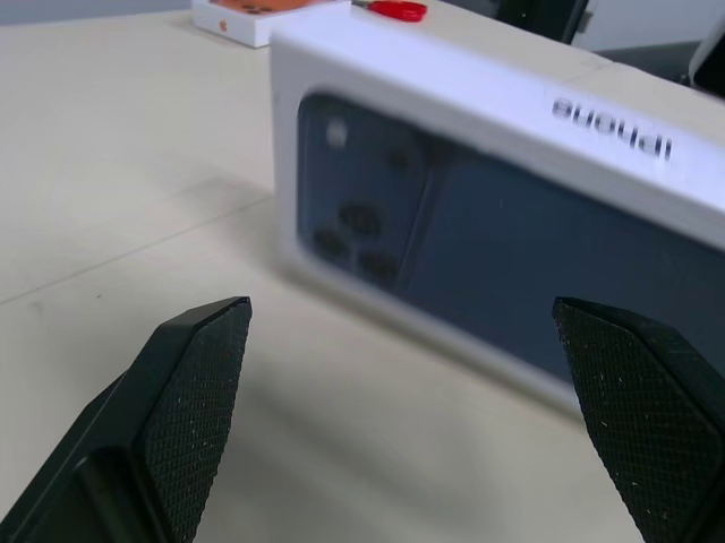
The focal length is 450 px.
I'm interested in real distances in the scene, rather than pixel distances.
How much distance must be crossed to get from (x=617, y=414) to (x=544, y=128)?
0.275ft

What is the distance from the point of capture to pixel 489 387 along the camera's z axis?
0.652 feet

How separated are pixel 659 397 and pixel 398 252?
118mm

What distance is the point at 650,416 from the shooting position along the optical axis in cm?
6.9

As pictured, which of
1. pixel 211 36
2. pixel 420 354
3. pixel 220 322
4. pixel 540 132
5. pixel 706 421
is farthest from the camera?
pixel 211 36

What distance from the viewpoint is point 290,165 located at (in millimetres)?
179

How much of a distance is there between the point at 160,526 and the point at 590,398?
0.079m

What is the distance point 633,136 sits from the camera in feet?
0.434

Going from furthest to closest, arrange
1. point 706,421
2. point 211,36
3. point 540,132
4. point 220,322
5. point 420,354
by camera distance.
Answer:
point 211,36 > point 420,354 > point 540,132 > point 220,322 > point 706,421

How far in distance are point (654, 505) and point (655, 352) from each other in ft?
0.078

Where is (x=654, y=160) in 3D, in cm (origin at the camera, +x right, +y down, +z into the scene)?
(8.3, -3.2, 12.6)

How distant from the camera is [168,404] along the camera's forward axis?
0.206 feet

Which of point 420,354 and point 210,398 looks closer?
point 210,398

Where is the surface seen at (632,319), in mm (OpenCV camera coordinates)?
(48, 8, 79)

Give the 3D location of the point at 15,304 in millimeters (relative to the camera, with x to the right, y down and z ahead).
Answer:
(-168, 15, 213)

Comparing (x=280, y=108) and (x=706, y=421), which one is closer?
(x=706, y=421)

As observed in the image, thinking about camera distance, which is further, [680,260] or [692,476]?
[680,260]

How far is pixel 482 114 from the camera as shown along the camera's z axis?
12.9cm

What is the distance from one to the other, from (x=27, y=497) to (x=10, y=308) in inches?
8.02

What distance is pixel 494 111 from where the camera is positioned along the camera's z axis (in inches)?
5.10

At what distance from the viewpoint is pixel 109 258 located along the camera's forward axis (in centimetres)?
24.2

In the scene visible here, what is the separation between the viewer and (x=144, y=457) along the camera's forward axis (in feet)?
0.185

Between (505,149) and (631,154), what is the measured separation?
0.035m
